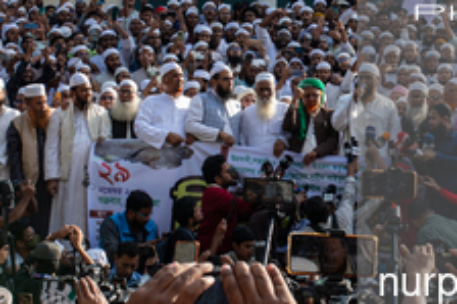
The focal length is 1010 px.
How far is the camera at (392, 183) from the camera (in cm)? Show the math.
Edge pixels: (360, 184), (416, 186)
True size ≈ 27.3 cm
Size in the image = √((416 − 360)² + (186 − 184)²) = 56 px
Depth = focal length × true size / size in the image = 1010 × 27.3 / 56 = 492.4 cm
